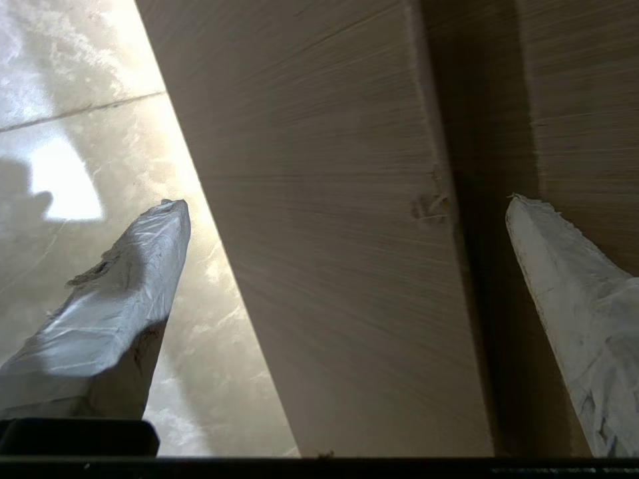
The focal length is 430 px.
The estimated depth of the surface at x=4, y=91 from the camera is 44 centimeters.
